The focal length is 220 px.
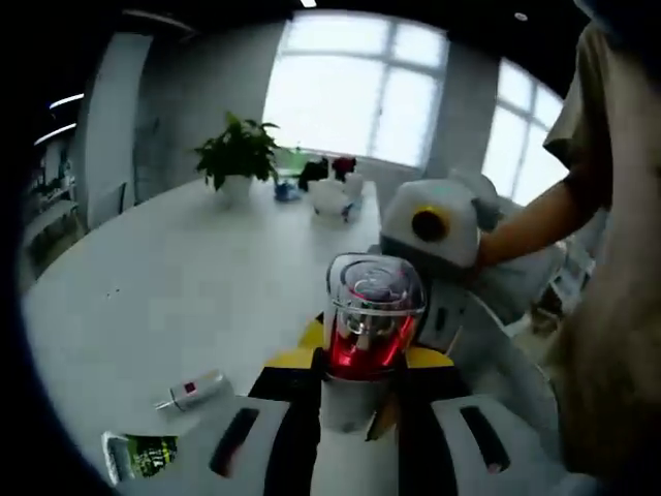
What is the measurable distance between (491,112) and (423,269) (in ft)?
8.005

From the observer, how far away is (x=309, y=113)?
5.937ft

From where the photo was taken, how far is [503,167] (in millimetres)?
1837

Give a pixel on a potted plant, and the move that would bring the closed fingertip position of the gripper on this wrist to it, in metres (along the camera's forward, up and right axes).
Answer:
(238, 155), offset (0.539, 0.413, -0.416)

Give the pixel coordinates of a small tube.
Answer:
(195,390)

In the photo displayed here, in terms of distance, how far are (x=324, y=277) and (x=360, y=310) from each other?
1.322 feet

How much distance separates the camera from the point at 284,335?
321 millimetres

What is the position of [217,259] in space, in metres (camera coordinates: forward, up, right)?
(0.455, -0.013, -0.324)

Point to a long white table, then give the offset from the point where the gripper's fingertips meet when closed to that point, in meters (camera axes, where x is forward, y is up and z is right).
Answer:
[186, 279], offset (0.244, -0.003, -0.353)

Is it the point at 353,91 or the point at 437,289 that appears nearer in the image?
the point at 437,289

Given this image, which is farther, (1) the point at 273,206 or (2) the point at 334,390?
(1) the point at 273,206

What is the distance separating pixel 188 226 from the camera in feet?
1.860

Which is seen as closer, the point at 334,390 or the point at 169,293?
the point at 334,390

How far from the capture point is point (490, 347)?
0.191 m

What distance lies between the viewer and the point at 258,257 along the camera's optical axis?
0.499 m

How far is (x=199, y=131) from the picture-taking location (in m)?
1.727

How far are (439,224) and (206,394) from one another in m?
0.300

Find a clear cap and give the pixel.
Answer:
(371, 320)

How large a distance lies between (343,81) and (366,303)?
2314mm

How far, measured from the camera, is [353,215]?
809 mm

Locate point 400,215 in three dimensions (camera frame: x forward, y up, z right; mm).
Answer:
(149, 27, 34)
